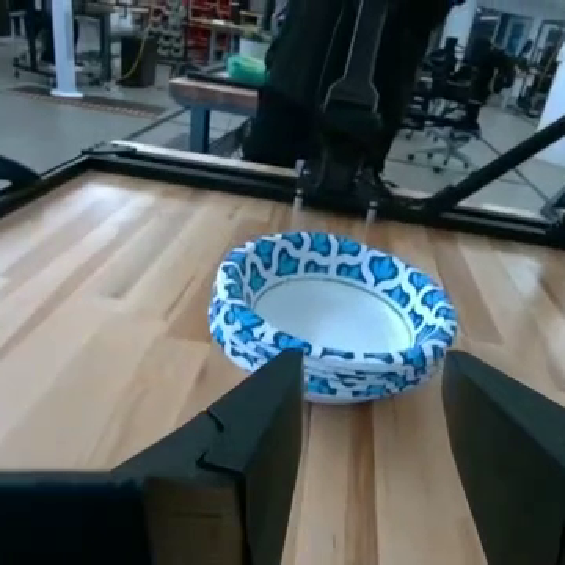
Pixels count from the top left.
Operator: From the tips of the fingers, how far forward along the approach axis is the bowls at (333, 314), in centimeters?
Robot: 31 cm.
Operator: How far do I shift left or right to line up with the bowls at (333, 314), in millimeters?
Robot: Left 14 mm.
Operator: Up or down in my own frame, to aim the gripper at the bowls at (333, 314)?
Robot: Down.
